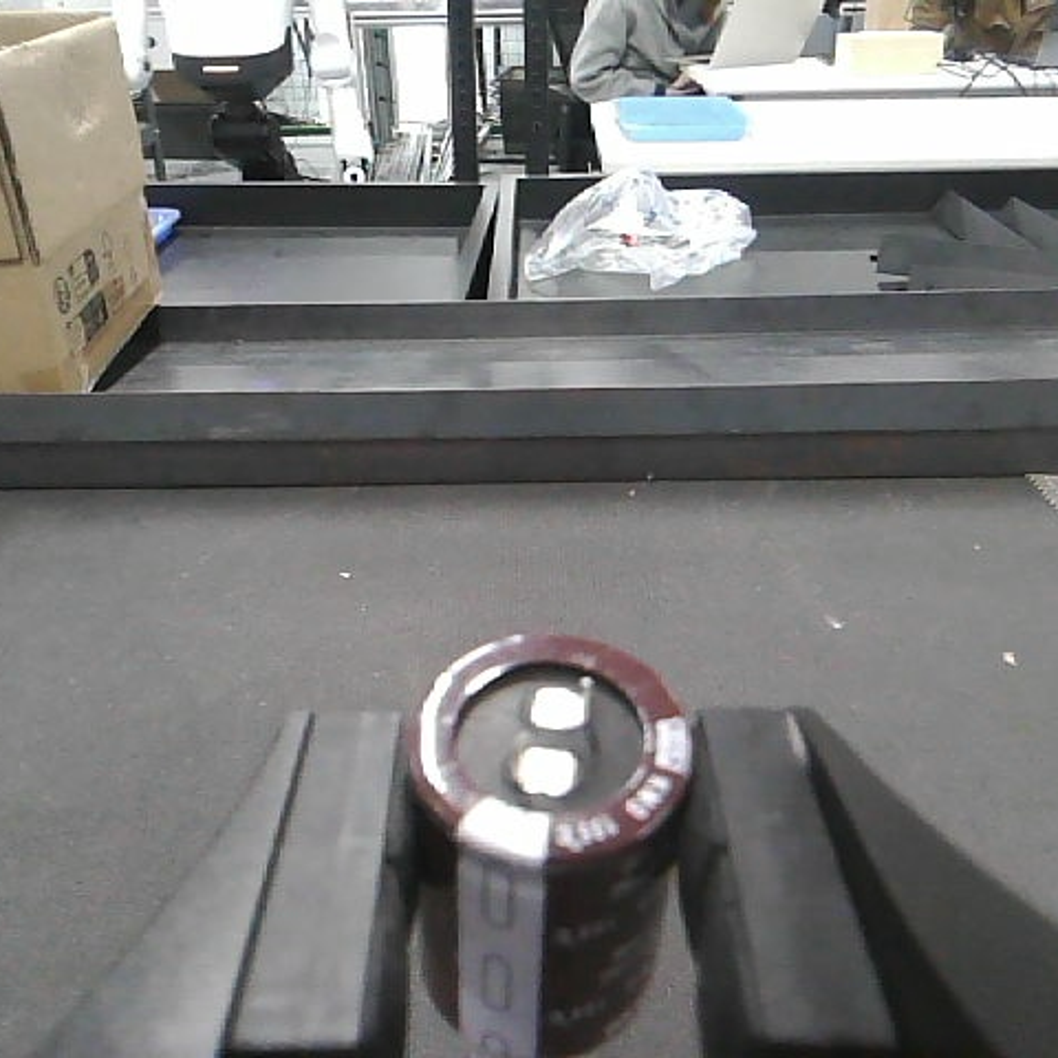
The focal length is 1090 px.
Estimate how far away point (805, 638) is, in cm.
63.3
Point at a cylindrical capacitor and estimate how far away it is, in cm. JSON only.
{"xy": [545, 743], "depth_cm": 10.8}
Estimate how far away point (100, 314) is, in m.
0.869
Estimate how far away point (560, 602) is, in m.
0.666
